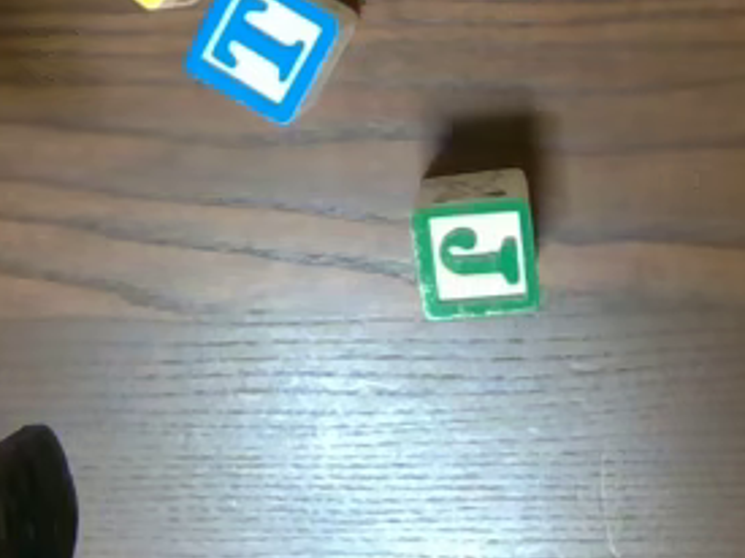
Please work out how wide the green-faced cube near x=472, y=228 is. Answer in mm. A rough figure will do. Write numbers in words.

Twenty-nine millimetres.

